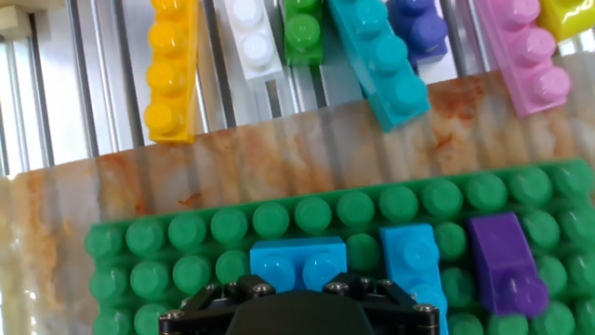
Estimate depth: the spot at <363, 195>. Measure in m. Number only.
0.288
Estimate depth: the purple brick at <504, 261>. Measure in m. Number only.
0.266
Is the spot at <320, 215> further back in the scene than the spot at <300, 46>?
Nope
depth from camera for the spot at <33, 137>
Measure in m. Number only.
0.367
